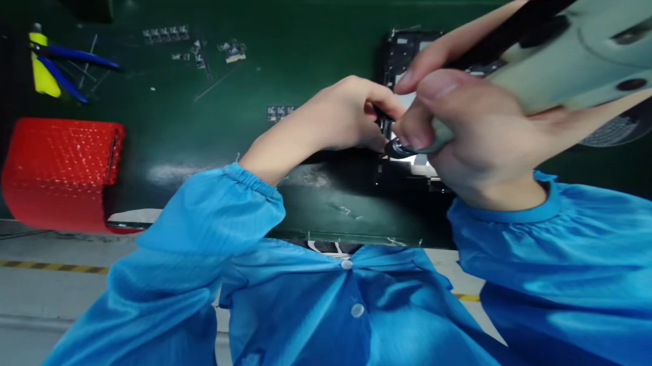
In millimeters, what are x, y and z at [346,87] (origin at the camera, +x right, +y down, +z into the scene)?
(14, -104, 173)

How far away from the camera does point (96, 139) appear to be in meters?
0.156

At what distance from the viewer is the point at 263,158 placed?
146mm

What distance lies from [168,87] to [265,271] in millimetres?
422

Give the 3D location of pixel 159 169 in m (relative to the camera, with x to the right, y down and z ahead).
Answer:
(-0.207, -0.024, 0.193)

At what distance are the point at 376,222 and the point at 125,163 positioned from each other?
33.1 cm

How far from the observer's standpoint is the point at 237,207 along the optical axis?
132 millimetres

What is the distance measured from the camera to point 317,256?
35.8 centimetres

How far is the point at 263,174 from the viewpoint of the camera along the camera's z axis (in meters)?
0.147

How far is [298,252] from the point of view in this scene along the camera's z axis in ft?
1.168

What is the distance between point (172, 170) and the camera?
0.647ft

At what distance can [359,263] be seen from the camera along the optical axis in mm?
363

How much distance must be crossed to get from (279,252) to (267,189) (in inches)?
10.70

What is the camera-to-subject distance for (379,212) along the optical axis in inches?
10.03

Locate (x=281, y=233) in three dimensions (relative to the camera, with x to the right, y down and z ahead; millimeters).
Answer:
(-53, 81, 224)
